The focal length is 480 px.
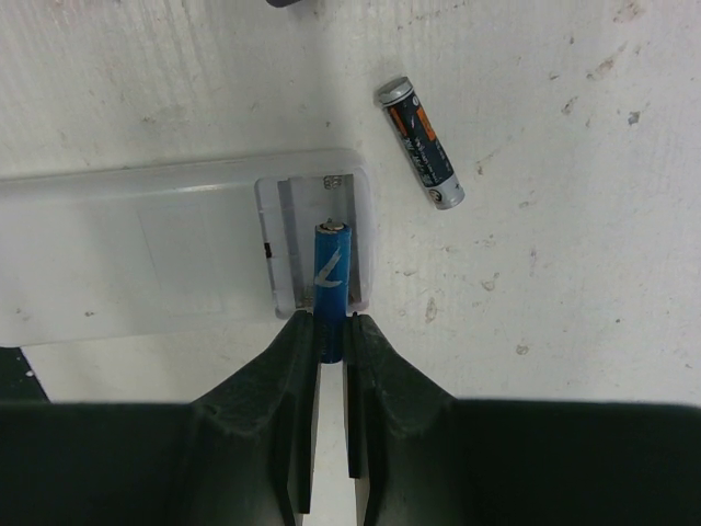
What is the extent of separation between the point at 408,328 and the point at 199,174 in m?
0.096

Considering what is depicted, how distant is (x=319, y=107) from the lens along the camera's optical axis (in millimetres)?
141

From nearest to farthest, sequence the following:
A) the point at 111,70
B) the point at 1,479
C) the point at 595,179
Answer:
the point at 1,479 < the point at 111,70 < the point at 595,179

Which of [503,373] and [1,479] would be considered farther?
[503,373]

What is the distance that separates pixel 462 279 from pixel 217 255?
88mm

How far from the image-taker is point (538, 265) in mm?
175

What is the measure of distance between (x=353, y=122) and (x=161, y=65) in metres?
0.057

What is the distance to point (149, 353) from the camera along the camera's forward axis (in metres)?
0.182

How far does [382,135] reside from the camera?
0.482 feet

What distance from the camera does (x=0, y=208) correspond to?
132 mm

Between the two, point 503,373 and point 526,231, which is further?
point 503,373

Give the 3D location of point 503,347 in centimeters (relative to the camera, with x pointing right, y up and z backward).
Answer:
(6.2, -3.4, -19.3)

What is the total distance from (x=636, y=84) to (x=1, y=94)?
188mm

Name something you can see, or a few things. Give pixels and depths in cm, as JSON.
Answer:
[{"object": "remote control", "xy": [121, 263], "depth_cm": 14.2}]

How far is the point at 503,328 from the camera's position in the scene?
0.617ft

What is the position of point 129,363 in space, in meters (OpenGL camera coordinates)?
(-0.086, -0.039, -0.183)

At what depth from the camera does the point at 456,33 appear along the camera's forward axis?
13.4cm

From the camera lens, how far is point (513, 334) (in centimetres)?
19.0
